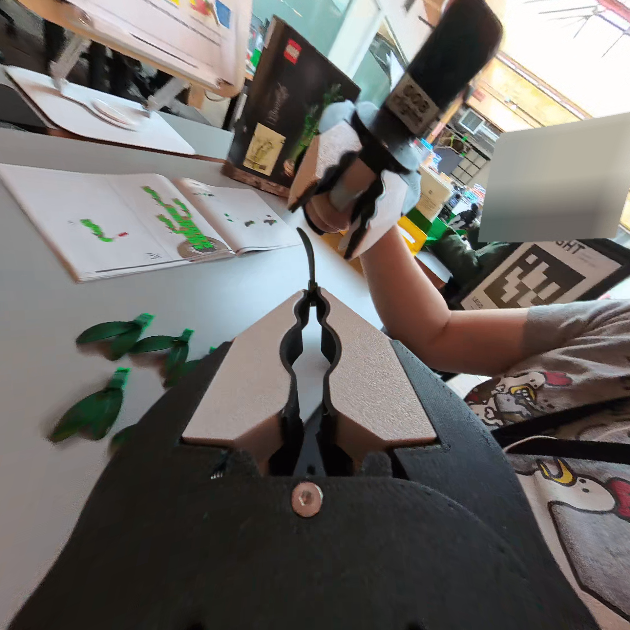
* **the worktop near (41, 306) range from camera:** 21.8 cm
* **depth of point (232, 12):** 43.3 cm
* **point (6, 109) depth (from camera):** 33.9 cm
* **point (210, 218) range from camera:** 42.4 cm
